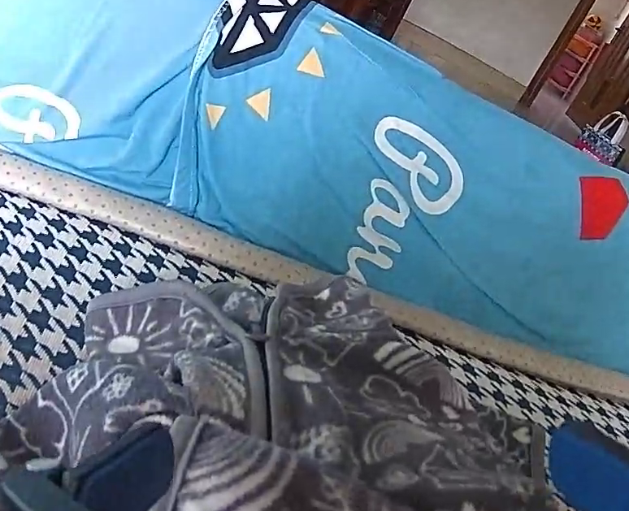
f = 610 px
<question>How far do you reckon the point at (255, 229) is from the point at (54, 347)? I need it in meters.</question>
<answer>0.186</answer>
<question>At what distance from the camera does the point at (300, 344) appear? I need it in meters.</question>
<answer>0.290</answer>
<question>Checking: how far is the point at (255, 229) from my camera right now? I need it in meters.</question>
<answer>0.456</answer>
